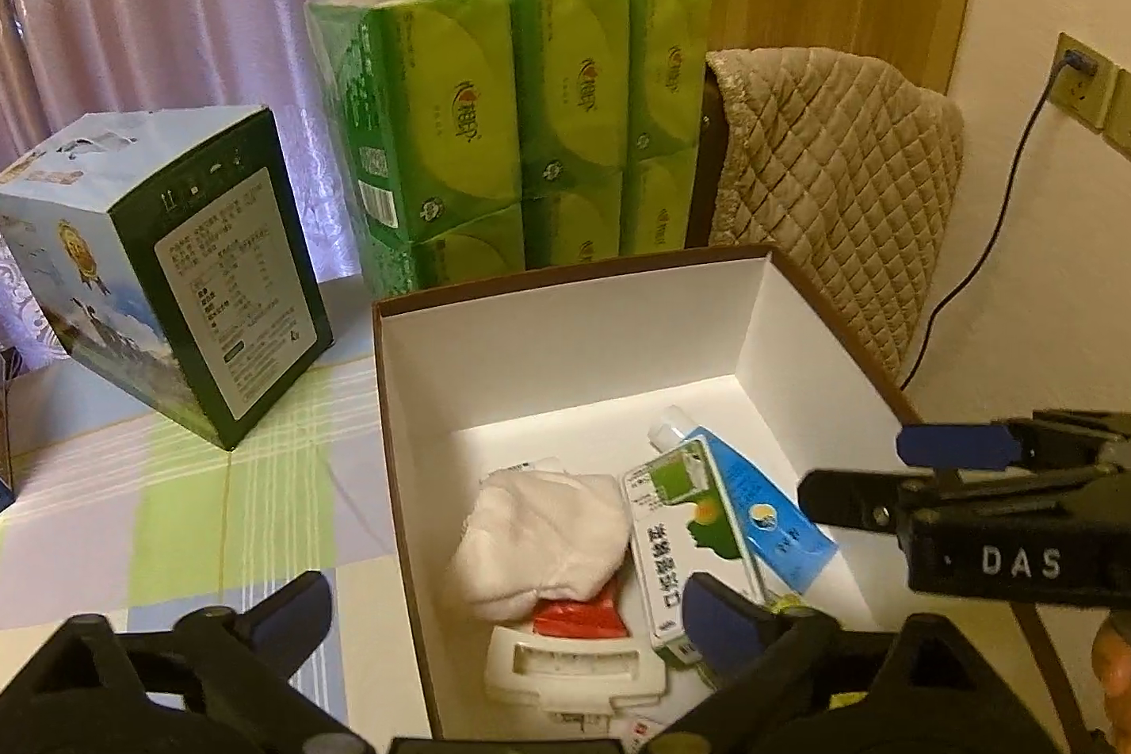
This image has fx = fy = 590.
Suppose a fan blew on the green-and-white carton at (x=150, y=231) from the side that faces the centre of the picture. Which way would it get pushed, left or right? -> Left
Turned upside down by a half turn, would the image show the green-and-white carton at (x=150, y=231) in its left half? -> No
